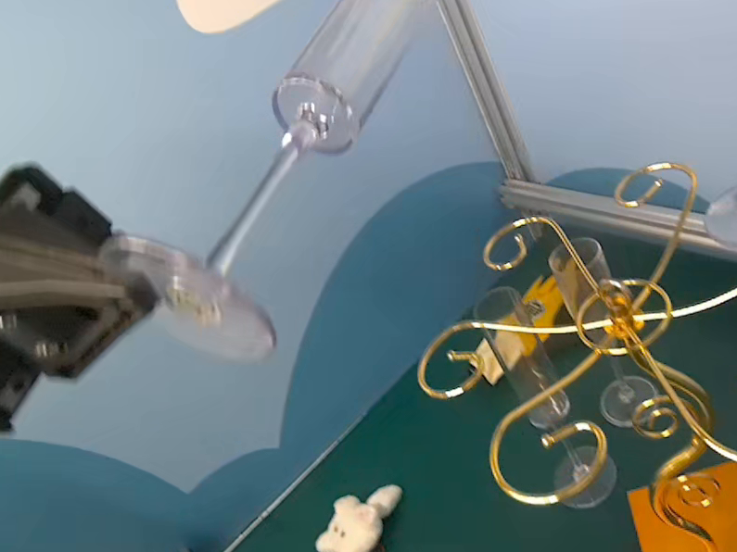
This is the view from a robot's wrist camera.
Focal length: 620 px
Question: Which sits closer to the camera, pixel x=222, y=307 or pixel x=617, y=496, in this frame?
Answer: pixel x=222, y=307

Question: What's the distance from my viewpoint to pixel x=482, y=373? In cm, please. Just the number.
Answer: 84

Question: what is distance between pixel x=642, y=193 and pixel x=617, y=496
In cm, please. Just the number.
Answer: 42

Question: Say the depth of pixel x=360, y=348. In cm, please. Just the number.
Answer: 99

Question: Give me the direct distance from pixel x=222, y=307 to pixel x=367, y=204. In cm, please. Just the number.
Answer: 70

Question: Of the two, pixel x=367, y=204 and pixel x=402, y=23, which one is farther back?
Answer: pixel x=367, y=204

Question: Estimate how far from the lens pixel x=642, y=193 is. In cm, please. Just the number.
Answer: 85

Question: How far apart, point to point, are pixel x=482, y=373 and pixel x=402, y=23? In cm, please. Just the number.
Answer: 60

